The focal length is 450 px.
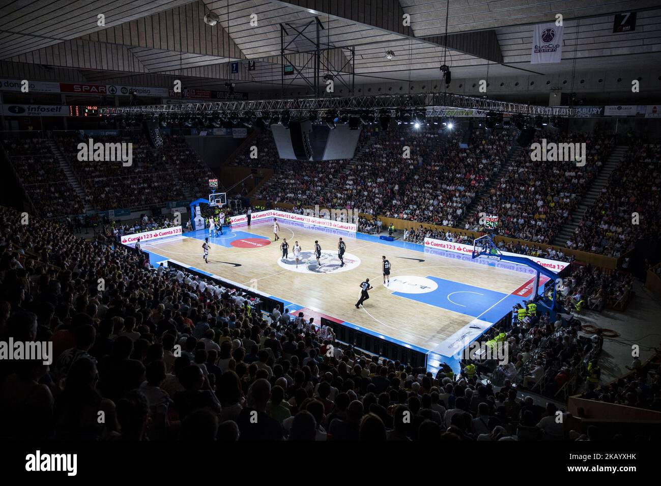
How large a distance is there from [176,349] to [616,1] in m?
15.6

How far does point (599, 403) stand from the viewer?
28.2ft

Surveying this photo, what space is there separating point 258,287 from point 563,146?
22985mm

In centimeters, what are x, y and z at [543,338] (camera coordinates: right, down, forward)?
(655, 293, 1387)

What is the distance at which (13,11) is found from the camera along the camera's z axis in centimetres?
1272

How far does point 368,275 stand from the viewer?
75.4 feet

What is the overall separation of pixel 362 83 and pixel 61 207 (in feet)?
78.0

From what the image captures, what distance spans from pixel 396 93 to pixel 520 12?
65.9ft

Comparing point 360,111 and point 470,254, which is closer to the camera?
point 360,111

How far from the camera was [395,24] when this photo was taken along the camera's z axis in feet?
52.8

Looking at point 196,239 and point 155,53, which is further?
point 196,239

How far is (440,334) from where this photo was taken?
636 inches

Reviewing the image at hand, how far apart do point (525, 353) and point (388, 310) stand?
20.7 feet

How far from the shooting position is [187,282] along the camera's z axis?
17019mm

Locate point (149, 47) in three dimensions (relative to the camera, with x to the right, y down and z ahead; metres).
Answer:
(-7.21, -7.77, 17.92)

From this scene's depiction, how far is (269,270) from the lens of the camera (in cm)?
2356

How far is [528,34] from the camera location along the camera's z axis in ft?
66.2

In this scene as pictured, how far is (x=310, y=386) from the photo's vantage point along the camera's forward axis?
6.48 m

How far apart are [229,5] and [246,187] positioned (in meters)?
29.4

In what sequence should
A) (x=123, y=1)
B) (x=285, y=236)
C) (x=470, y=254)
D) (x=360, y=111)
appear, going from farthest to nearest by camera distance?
(x=285, y=236), (x=470, y=254), (x=360, y=111), (x=123, y=1)

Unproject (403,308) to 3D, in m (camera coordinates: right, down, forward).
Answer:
(3.03, 2.70, 18.66)

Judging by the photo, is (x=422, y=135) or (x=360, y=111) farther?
(x=422, y=135)

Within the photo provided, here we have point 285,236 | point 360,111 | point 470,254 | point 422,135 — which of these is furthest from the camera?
point 422,135
